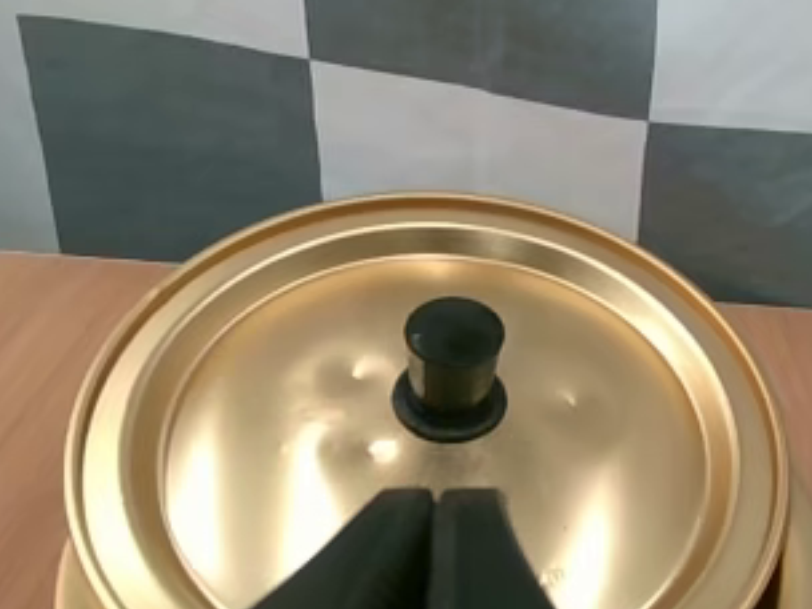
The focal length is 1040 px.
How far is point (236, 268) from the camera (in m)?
0.288
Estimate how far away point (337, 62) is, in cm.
46.9
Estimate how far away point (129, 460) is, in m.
0.234
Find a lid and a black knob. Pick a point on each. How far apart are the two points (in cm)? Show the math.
Lid: at (359, 348), depth: about 27.0 cm
Black knob: at (447, 396), depth: about 23.8 cm
Difference in the image plane: about 2.7 cm
Depth difference = 27.0 - 23.8 = 3.2 cm
Total distance = sqrt(difference in the image plane^2 + depth difference^2) = sqrt(2.7^2 + 3.2^2) = 4.2 cm
